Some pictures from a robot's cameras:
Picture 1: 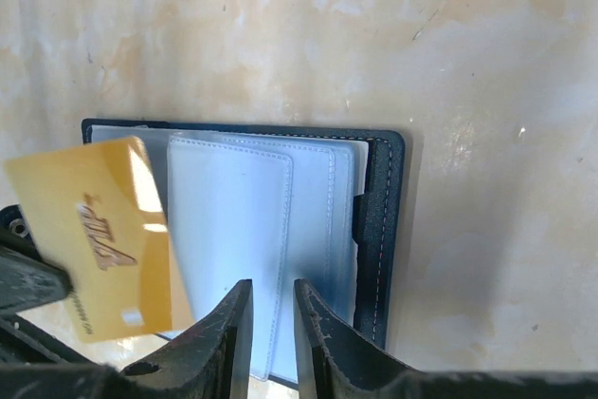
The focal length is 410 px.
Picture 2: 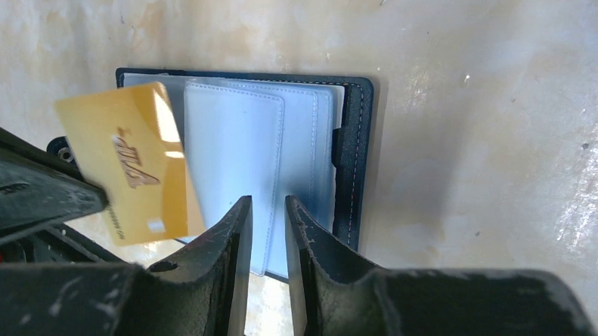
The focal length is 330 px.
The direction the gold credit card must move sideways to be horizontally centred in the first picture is right.
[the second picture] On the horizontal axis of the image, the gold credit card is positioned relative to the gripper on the left.
